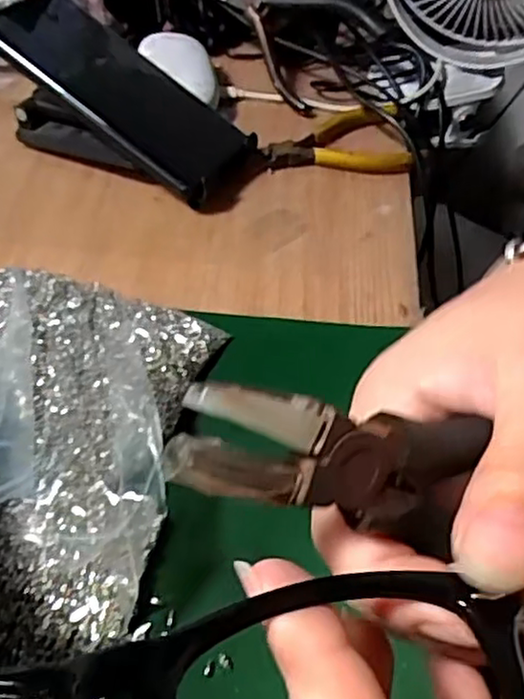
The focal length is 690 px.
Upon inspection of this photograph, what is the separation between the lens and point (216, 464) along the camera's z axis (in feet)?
0.390

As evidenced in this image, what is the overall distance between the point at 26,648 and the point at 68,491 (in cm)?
6.3

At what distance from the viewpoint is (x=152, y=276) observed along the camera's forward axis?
395 mm

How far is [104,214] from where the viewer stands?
17.01 inches

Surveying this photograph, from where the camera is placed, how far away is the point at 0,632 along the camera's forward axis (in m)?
0.250

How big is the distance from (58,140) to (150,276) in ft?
0.462

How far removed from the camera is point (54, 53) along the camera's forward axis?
43.0 centimetres

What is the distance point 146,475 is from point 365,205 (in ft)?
0.808

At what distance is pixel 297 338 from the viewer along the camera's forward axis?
1.192 feet

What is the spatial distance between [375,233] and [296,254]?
5.4 cm

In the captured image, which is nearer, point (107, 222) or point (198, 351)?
point (198, 351)

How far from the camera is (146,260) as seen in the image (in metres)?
0.405

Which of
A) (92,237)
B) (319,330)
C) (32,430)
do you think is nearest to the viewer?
(32,430)

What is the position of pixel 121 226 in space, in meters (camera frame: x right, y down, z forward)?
(-0.084, -0.074, 0.426)

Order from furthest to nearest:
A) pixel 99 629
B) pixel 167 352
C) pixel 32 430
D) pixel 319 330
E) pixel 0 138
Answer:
pixel 0 138 → pixel 319 330 → pixel 167 352 → pixel 32 430 → pixel 99 629

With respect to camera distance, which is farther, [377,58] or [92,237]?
[377,58]

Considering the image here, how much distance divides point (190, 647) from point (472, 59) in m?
0.558

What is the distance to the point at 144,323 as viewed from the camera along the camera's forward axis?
34.5 cm

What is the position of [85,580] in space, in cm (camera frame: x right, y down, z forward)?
(-6.8, 8.9, 26.1)

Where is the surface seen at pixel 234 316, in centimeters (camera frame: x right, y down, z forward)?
(-1.4, -1.7, 37.7)

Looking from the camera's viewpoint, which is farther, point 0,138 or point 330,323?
point 0,138

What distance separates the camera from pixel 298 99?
1.698 ft

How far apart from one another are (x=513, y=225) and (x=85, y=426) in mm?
1275
